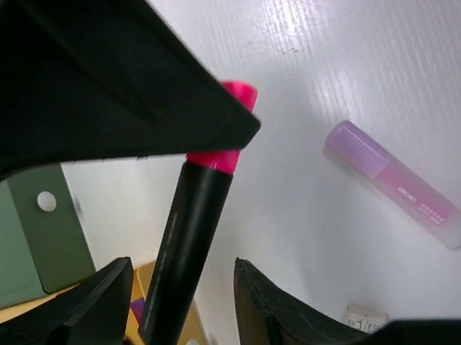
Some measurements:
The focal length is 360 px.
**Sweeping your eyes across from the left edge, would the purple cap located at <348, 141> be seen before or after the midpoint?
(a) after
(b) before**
a

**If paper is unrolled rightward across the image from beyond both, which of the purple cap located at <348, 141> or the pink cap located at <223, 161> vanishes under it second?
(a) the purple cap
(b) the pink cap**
a

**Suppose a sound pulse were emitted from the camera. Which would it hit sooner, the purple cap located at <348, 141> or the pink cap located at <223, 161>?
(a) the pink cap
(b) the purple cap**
a

